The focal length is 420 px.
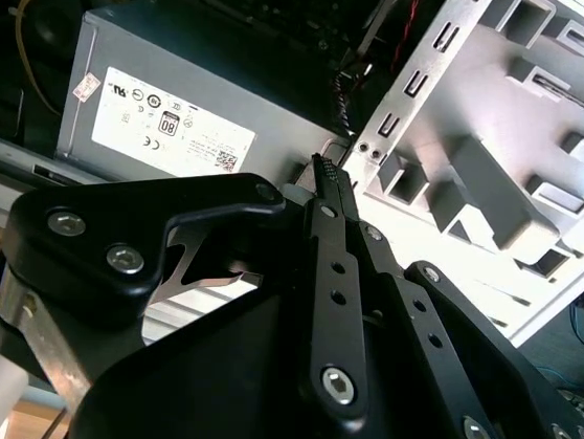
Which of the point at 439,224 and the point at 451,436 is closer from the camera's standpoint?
the point at 451,436

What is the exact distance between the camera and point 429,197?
1.317ft

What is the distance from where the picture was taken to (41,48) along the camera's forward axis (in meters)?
0.33

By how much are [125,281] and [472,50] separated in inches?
13.36

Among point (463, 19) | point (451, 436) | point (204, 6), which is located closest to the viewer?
point (451, 436)

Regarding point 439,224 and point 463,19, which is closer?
point 463,19

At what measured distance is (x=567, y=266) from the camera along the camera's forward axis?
17.59 inches

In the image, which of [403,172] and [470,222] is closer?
[403,172]

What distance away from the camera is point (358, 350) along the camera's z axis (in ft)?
0.24

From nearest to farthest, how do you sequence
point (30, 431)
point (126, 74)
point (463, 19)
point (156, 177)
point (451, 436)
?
point (451, 436), point (463, 19), point (126, 74), point (156, 177), point (30, 431)

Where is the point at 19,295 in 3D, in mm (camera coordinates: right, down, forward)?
(-52, 15, 79)

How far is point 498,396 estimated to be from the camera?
0.09m

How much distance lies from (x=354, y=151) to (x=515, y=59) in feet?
0.71

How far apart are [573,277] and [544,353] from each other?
1.53 meters

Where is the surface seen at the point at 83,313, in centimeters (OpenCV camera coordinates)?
(-3.7, 1.7, 7.3)

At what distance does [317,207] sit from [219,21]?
233mm

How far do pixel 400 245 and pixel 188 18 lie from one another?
0.30 metres

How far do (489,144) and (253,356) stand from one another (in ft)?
1.17

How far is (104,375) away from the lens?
61 millimetres

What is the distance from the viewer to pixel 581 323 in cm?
157.7

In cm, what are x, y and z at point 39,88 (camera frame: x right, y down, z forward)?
(-17.2, -8.9, 27.8)

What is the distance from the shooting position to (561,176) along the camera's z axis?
0.38 m

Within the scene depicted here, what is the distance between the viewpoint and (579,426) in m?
0.08
